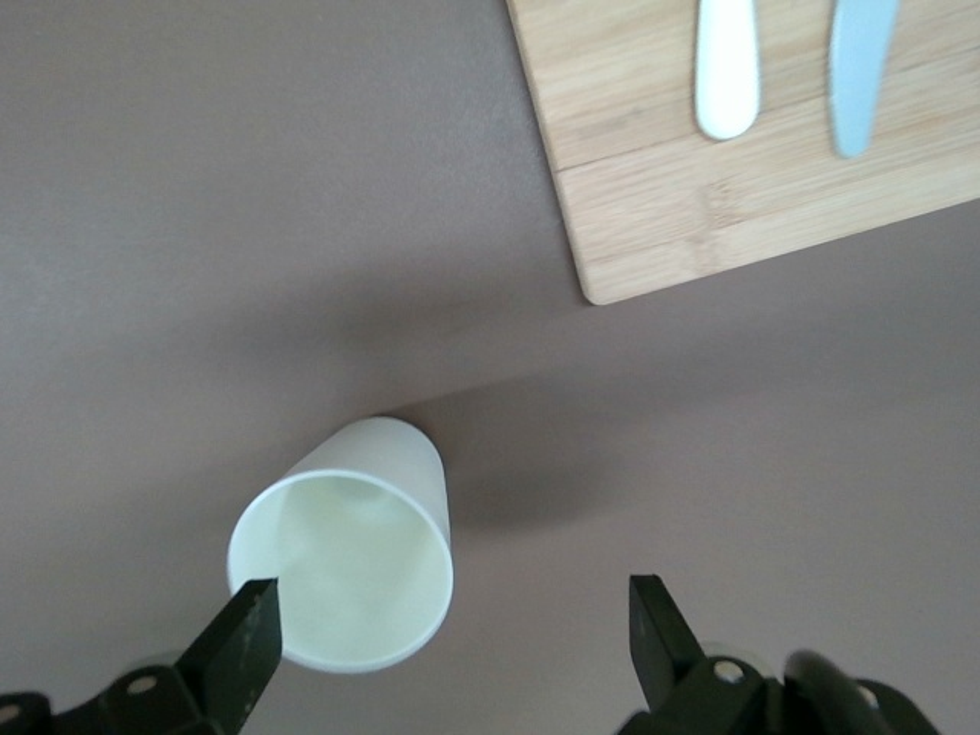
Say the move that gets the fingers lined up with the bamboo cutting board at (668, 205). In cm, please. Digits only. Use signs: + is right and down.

7.9, -11.5

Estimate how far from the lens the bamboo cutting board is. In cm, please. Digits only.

22.9

